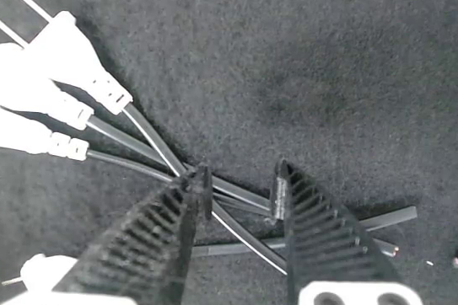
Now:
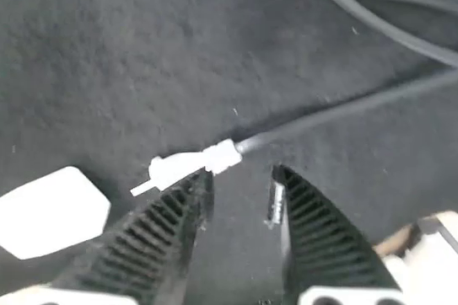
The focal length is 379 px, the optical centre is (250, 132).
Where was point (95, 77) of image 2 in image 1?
[16, 235]
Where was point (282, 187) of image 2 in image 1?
on the gripper
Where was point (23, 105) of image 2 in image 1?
out of view
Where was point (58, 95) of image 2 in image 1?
out of view
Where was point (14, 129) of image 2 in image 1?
out of view
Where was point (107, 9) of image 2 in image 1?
[37, 185]
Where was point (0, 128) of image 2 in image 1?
out of view
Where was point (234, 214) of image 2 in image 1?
out of view
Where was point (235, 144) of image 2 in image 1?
out of view
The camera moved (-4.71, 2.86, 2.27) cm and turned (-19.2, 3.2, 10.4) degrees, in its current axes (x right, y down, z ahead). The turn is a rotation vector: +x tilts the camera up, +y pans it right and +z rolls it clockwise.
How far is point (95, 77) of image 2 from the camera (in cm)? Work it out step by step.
Match in image 1: (16, 235)
Lens distortion: small
Without the rotation = (16, 235) rotated by (19.2, -3.2, -10.4) degrees = (10, 149)
Parallax in x = 10 - 95 = -85 px
Pixels from centre = 10 - 250 = -240 px
Depth = (focal length * move right - pixels from centre * move ahead) / parallax = (379 * (-4.71) - (-240) * 2.27) / (-85) = (-1785.09 - (-544.8)) / (-85) = -1240.29 / (-85) = 14.6 cm
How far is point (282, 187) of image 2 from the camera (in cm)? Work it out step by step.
Match in image 1: it moves with the camera, so can't triangulate
Depth ≈ 11.8 cm
